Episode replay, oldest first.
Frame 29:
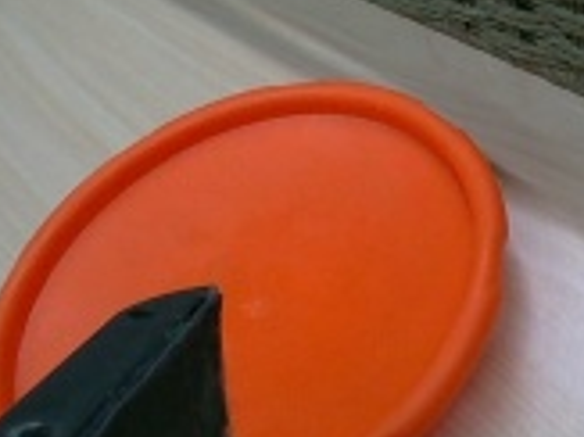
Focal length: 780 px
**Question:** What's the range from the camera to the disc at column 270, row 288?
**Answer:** 22.6cm

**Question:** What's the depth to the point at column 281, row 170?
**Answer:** 24.8cm

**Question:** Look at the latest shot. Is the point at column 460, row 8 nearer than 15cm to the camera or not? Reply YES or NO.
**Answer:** NO

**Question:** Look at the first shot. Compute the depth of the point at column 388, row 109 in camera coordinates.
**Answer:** 23.2cm

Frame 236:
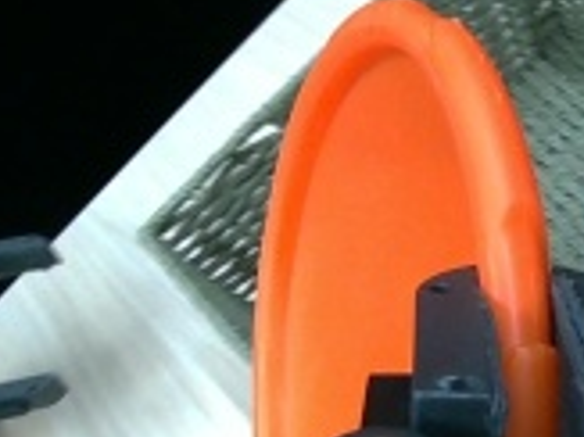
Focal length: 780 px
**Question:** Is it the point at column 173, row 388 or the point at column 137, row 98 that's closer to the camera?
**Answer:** the point at column 173, row 388

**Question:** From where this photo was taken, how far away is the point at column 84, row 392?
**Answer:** 53.1cm

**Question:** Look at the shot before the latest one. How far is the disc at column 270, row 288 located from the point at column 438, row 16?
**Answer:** 11.8cm

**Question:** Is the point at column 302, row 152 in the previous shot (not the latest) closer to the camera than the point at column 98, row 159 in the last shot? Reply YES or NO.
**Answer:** YES

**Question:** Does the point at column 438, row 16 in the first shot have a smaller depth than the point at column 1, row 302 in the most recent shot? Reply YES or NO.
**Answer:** YES

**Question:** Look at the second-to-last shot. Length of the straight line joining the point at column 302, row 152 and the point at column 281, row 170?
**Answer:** 0.9cm

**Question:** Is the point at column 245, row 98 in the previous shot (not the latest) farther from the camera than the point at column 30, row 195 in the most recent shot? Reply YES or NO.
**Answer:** NO

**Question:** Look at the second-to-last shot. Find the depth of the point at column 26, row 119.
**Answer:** 34.8cm

